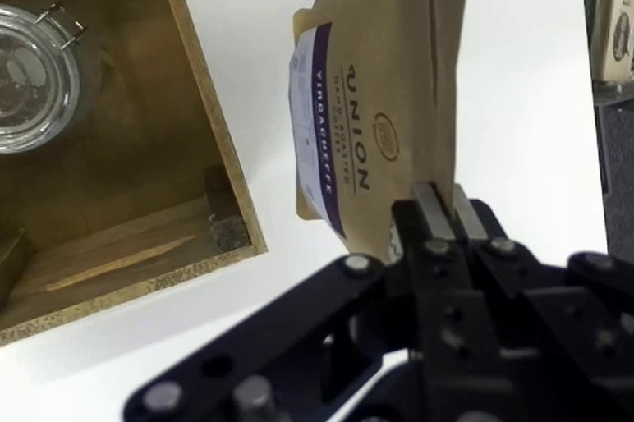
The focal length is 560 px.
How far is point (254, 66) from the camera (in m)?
0.499
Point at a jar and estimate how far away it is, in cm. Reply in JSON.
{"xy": [5, 74], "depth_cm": 35.7}
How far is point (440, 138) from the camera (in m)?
0.159
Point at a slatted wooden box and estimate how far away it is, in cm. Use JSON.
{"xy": [20, 240], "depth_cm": 46.1}
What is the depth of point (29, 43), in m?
0.359
